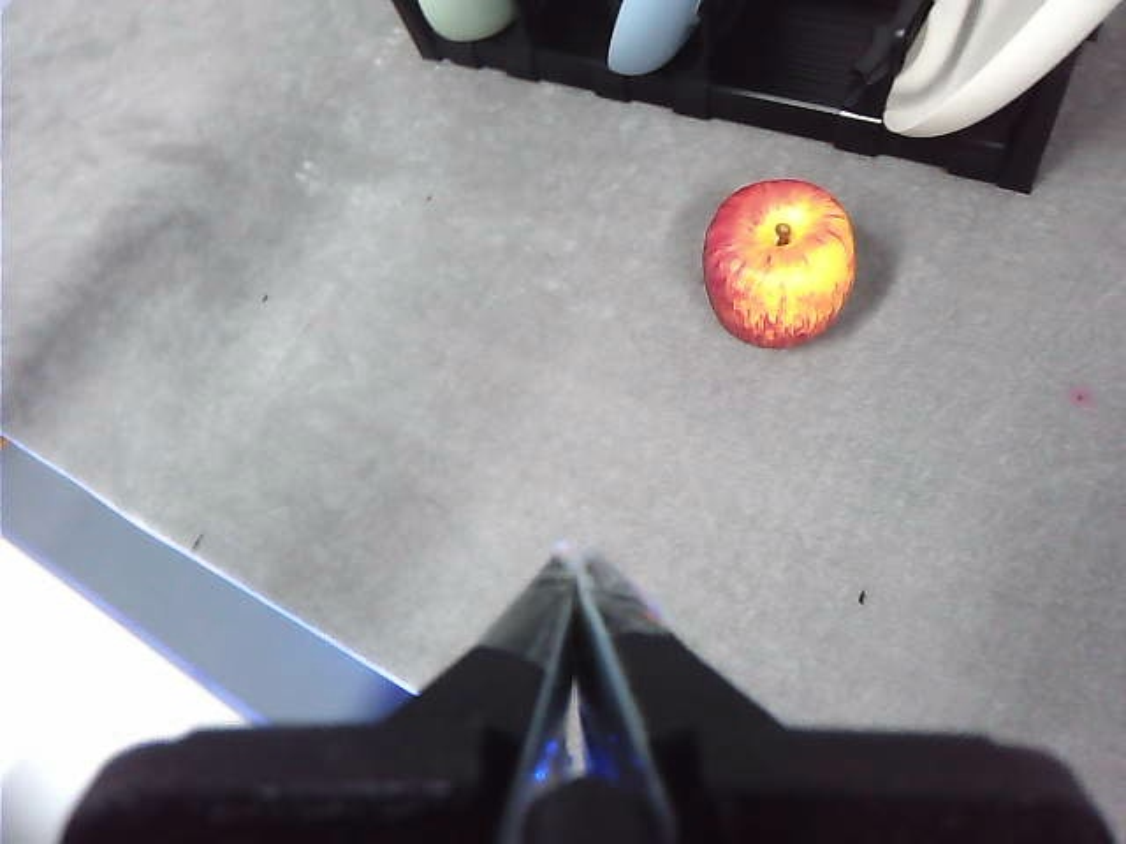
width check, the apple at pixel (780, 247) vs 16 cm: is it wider no
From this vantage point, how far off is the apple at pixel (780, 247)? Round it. 35 cm
